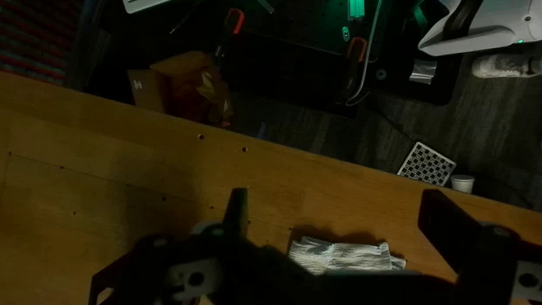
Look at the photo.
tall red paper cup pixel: Tall red paper cup not found
